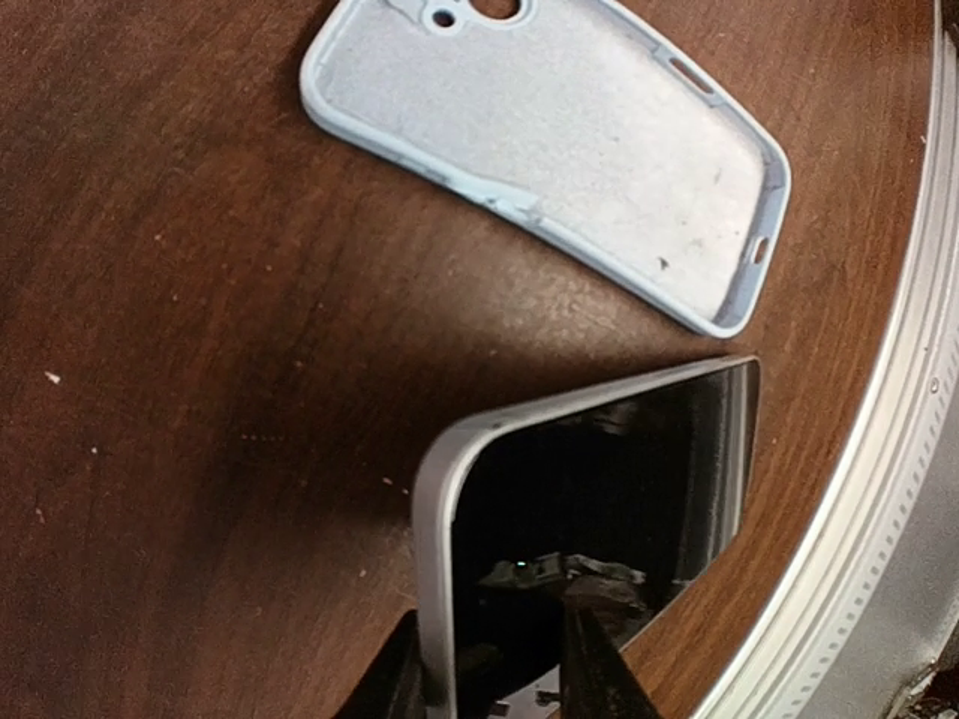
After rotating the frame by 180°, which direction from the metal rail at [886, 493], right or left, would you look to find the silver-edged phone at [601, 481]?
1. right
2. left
1.
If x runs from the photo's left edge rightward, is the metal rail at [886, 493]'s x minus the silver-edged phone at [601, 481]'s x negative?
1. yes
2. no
2.
